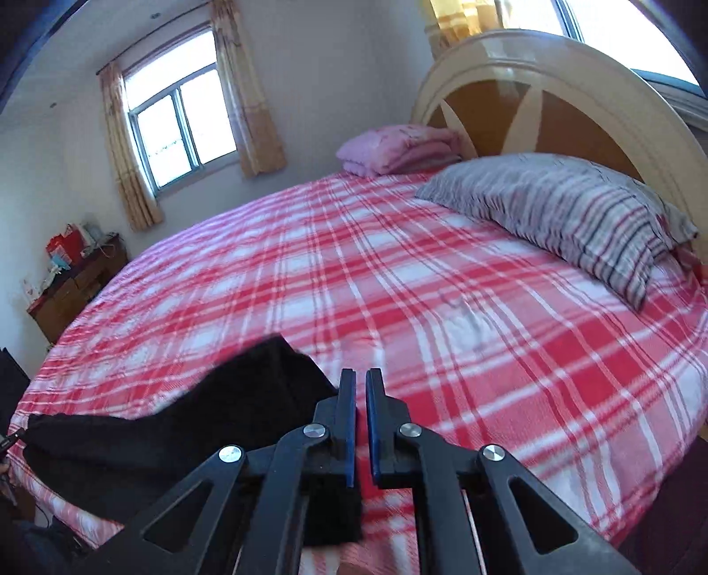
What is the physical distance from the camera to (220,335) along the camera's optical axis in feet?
1.194

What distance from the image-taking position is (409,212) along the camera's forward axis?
581 mm

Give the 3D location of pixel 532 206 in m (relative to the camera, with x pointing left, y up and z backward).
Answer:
(-0.269, 0.148, -0.334)

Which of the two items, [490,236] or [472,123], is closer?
[490,236]

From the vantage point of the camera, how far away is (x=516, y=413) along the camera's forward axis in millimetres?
139

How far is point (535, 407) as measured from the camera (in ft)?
0.446

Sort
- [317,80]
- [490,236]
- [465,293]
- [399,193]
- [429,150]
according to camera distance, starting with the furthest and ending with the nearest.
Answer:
[317,80]
[429,150]
[399,193]
[490,236]
[465,293]

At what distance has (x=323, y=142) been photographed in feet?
6.244

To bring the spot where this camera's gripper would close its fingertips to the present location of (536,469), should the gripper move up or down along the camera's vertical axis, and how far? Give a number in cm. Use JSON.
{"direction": "down", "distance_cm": 5.4}

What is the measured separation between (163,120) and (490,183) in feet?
8.808

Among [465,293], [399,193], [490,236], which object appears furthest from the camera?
[399,193]

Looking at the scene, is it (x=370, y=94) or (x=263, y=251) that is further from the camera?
(x=370, y=94)

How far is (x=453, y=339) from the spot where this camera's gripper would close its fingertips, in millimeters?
125

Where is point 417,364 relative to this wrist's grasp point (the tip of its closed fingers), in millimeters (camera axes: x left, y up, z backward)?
(-48, -13, -82)

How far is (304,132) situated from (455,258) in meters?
2.043

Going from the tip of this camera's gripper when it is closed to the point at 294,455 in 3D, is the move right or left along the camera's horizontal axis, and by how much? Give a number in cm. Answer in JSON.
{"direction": "left", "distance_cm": 1.8}

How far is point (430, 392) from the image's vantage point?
0.604ft

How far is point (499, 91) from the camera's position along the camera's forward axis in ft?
1.838

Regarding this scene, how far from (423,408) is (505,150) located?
0.890 metres

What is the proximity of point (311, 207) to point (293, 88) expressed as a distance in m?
1.644

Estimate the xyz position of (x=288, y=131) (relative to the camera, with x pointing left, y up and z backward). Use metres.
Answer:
(0.548, 1.380, -1.810)

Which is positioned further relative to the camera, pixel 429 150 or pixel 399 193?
pixel 429 150

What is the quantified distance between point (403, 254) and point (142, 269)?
1.129 metres

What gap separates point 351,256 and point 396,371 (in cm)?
29.2

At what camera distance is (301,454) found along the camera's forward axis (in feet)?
0.214

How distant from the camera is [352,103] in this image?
175.8 cm

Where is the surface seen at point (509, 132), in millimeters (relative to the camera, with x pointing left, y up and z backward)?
(-478, 534, -621)
